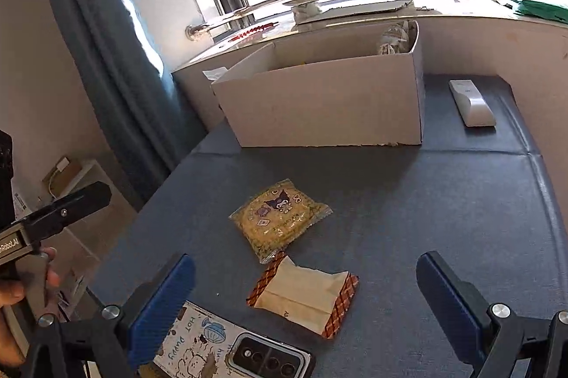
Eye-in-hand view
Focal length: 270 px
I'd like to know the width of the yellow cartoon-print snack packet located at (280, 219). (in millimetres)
77 mm
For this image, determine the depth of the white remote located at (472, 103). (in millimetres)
302 mm
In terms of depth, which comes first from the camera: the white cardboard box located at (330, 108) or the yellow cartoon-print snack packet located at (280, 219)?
the yellow cartoon-print snack packet
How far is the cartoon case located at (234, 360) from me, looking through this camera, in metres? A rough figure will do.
0.17 m
